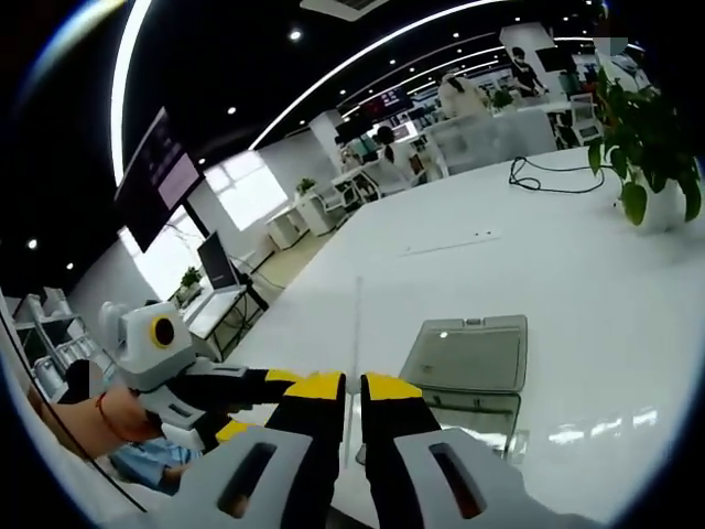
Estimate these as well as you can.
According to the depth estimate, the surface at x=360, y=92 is 4.77 m from the camera.
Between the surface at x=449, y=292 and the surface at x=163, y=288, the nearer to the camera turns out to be the surface at x=449, y=292.
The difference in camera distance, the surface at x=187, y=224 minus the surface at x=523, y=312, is 3.57 m.
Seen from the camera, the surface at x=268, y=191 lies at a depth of 5.21 m.
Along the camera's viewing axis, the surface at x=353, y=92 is 4.64 m out.
